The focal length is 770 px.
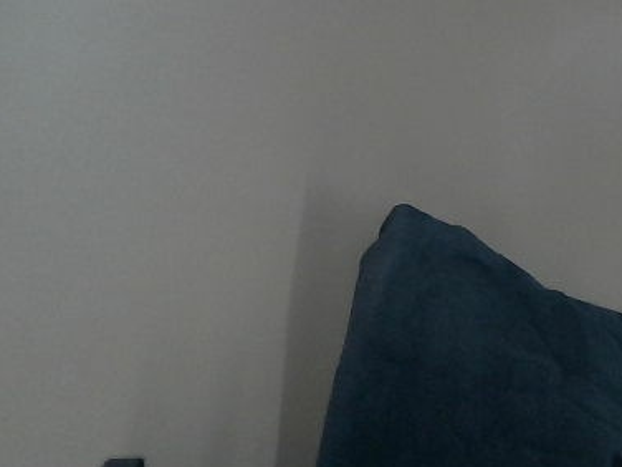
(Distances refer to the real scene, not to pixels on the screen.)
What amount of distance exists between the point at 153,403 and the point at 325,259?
8.1 centimetres

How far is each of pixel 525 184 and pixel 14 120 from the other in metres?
0.207

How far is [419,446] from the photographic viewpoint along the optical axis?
25.8cm

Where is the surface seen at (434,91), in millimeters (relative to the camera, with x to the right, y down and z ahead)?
(54, -62, 334)

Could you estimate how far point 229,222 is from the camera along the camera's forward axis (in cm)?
27.3

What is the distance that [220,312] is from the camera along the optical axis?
25.7 centimetres

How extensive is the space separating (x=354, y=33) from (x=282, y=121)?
6.2cm

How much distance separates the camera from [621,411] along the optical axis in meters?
0.296

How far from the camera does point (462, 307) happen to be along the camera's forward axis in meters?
0.285

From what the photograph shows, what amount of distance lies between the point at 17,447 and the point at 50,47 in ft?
0.461

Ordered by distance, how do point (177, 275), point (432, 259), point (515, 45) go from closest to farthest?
point (177, 275), point (432, 259), point (515, 45)

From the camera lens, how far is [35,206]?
25.0cm

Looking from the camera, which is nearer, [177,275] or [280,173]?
[177,275]

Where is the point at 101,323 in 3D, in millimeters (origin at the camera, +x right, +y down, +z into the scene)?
(-65, 28, 241)

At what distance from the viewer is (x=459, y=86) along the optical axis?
0.340 m

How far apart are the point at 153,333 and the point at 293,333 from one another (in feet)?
0.156

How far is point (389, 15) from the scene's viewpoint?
1.124ft

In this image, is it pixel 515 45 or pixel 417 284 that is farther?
pixel 515 45

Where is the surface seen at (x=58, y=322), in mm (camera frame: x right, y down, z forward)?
(-77, 27, 237)

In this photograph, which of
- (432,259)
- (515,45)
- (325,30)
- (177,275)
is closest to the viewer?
(177,275)

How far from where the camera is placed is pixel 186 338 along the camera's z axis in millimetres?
249

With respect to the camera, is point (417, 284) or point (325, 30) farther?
point (325, 30)

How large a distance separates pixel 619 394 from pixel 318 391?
0.123 meters
